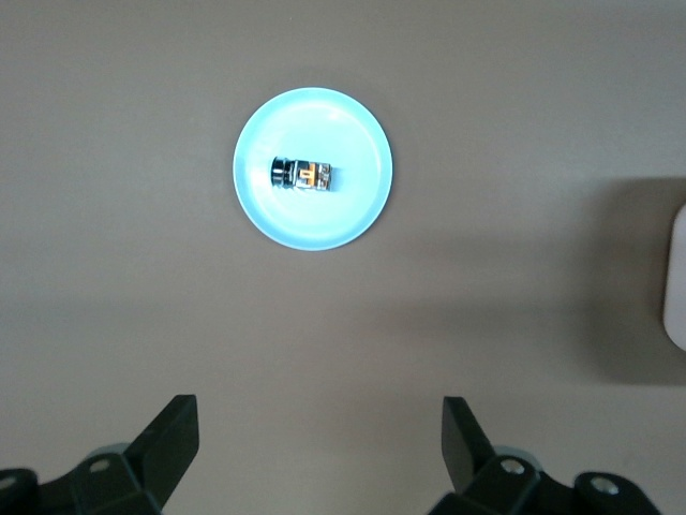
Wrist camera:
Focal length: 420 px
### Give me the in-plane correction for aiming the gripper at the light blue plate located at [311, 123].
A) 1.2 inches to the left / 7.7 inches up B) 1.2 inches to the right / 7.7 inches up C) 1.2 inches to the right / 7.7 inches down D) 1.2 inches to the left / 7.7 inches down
A

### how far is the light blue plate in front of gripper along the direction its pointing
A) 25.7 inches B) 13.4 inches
B

